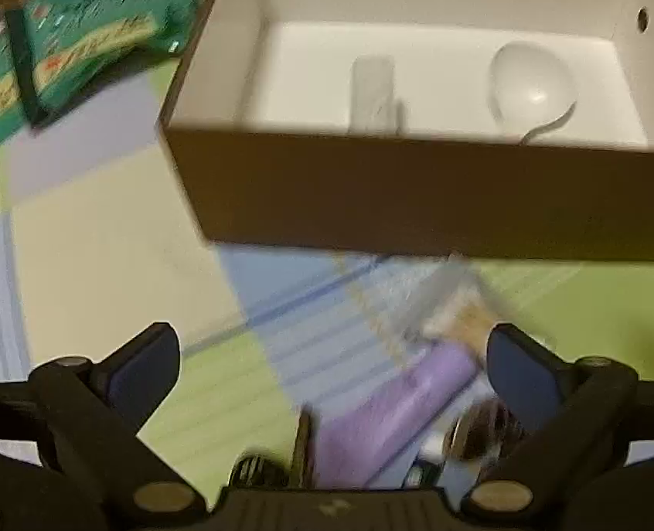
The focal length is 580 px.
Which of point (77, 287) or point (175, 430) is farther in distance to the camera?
point (77, 287)

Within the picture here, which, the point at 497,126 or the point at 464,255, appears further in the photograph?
the point at 497,126

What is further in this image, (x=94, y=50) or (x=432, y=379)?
(x=94, y=50)

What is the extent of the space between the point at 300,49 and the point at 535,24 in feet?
0.707

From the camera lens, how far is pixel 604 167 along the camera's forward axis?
0.274 meters

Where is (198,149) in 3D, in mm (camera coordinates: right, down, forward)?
(-68, -60, 295)

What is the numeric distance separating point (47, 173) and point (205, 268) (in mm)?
167

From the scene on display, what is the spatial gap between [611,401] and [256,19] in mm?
457

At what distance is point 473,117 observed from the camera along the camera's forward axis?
16.90 inches

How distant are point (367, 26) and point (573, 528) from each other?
0.497m

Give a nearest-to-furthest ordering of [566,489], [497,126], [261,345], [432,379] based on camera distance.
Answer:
[566,489] < [432,379] < [261,345] < [497,126]

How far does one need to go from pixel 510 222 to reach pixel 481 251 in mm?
38

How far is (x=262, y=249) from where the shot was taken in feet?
1.251

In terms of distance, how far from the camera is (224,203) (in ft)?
1.111

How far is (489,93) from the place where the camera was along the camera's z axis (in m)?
0.416

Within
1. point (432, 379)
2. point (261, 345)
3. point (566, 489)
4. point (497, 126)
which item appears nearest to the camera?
point (566, 489)

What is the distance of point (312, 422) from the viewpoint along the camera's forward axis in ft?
1.052

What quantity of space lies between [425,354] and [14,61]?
0.431 m

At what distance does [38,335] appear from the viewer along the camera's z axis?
35.4cm

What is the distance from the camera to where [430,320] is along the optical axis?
324mm

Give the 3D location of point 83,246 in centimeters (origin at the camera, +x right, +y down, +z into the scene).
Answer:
(-17.4, -1.1, 38.8)

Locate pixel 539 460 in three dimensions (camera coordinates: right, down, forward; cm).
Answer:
(2.8, 2.7, 7.1)

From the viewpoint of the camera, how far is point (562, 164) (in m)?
0.276
